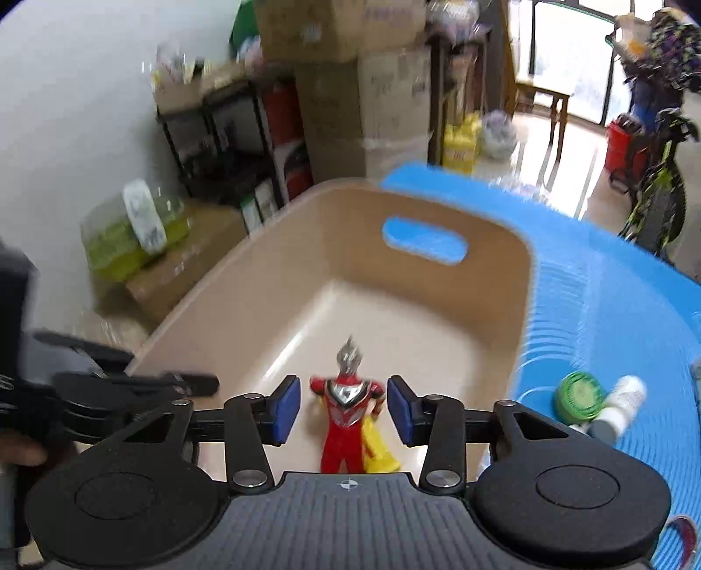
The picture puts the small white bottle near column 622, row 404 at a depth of 20cm.
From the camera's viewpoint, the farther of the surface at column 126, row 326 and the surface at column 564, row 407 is the surface at column 126, row 326.
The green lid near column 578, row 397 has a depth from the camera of 23cm.
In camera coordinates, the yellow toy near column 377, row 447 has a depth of 22cm.
